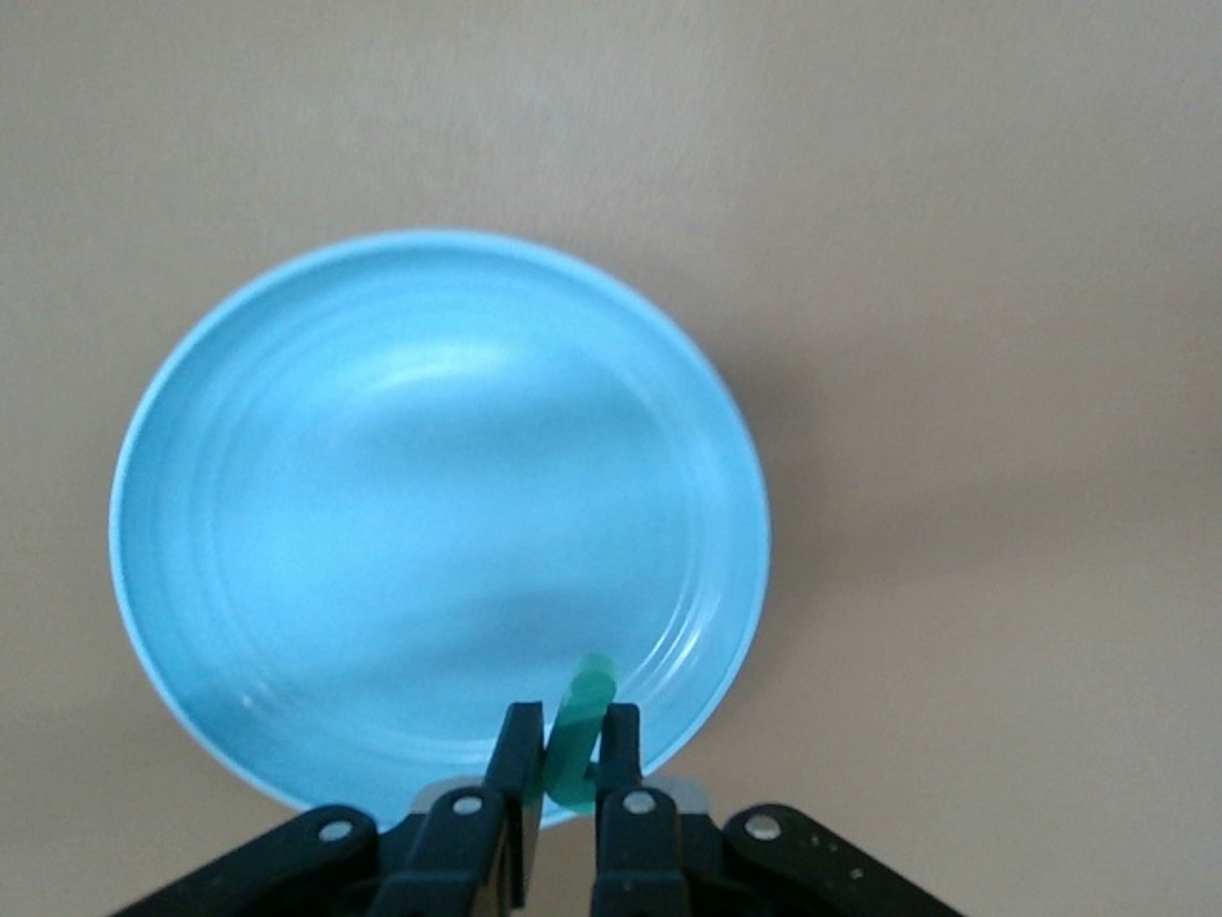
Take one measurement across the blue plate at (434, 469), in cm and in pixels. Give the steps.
Real span ≈ 19.1 cm
Edge pixels: (115, 583), (753, 454)
Span in pixels = sqrt((753 - 115)^2 + (583 - 454)^2) = 651 px
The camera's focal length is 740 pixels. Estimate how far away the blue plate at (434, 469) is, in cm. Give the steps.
Distance from the camera = focal length * real span / span in pixels = 740 * 19.1 / 651 = 21.7 cm
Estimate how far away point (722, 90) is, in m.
0.224
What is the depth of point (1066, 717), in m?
0.293
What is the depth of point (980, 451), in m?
0.262
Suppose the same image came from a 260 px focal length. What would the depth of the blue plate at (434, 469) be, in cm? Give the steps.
Distance from the camera = focal length * real span / span in pixels = 260 * 19.1 / 651 = 7.6 cm
